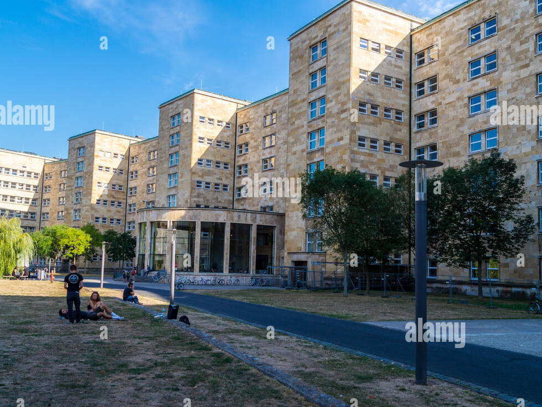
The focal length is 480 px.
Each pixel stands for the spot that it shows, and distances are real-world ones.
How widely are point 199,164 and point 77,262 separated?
103ft

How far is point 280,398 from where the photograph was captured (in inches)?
262

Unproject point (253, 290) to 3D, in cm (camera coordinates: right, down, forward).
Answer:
(-140, 705, 3891)

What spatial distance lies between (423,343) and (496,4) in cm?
4024

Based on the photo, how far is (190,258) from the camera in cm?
4948

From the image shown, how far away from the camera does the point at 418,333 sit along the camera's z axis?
776cm

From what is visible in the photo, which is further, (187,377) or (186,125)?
(186,125)

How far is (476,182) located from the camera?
31110 mm

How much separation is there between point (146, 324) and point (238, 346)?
4808mm

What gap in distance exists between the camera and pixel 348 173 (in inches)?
1416

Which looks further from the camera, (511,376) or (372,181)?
(372,181)

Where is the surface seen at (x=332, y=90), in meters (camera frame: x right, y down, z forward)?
(6.04, -11.14, 47.77)

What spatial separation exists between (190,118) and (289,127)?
17.5 m

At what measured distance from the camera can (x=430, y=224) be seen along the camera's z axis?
32.2 metres

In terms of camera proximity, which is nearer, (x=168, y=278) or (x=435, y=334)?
(x=435, y=334)

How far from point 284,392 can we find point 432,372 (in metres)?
3.50

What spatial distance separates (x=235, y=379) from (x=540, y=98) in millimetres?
35945

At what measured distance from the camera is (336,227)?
3490 centimetres

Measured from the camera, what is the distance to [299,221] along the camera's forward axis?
165 feet

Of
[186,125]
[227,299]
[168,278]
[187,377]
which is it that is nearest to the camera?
[187,377]

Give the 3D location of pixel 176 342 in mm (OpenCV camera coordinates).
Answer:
(-2225, 3273, 11249)

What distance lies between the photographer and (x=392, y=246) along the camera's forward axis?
35.6 meters

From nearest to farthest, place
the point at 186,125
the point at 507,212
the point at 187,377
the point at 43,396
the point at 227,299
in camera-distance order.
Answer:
the point at 43,396, the point at 187,377, the point at 227,299, the point at 507,212, the point at 186,125
